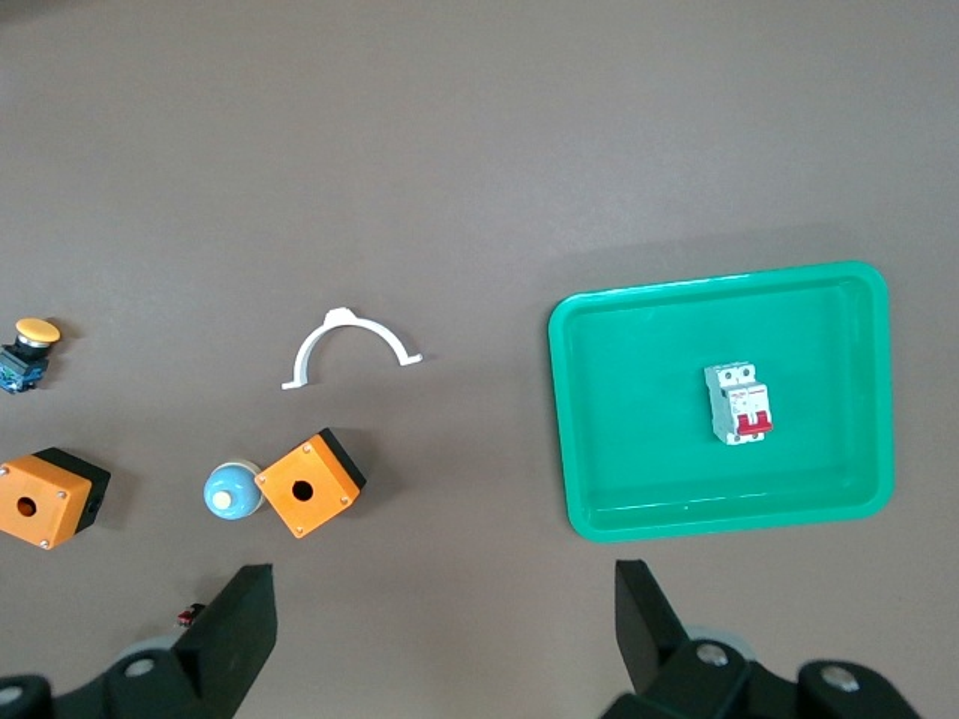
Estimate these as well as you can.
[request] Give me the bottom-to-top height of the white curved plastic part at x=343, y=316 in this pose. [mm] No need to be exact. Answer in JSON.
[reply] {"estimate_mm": 20}
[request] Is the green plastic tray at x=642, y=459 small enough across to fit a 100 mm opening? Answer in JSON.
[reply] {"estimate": false}
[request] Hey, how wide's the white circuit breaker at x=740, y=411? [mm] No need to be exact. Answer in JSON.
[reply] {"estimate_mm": 55}
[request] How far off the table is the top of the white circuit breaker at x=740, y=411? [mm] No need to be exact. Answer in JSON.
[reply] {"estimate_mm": 69}
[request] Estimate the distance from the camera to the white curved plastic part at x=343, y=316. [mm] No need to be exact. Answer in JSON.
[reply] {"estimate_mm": 604}
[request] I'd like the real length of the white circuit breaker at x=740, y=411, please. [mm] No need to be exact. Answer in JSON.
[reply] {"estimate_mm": 77}
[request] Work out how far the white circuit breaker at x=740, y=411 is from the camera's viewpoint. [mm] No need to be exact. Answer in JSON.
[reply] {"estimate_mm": 542}
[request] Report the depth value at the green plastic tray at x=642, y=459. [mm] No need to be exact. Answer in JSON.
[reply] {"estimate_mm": 621}
